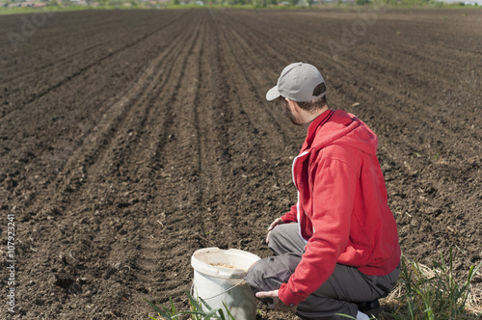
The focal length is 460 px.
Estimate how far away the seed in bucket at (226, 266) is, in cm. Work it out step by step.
Edges: (211, 266), (244, 269)
True span ≈ 22.3 cm
Apparent span = sqrt((244 - 211)^2 + (269 - 266)^2) = 33 px
Depth = focal length * true span / apparent span = 460 * 22.3 / 33 = 310.8 cm
